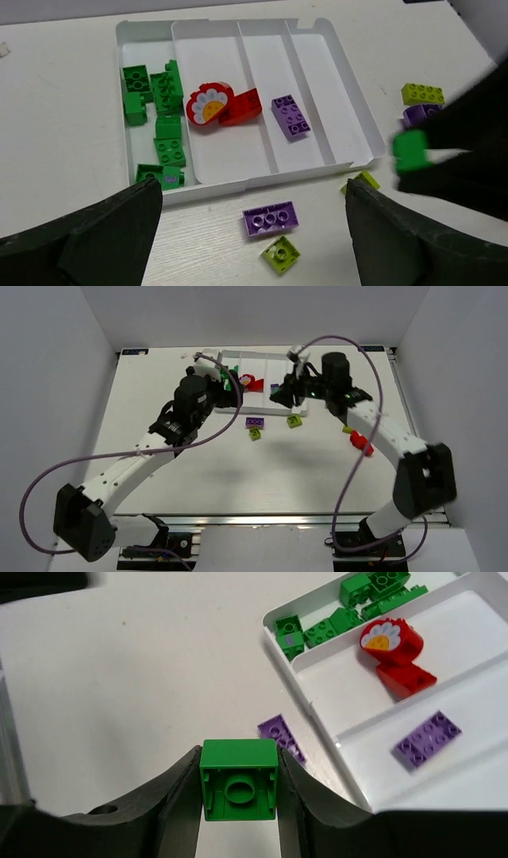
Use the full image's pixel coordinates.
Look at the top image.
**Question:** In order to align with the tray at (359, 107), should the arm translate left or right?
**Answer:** Right.

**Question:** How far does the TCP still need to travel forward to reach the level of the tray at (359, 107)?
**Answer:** 29.0 cm.

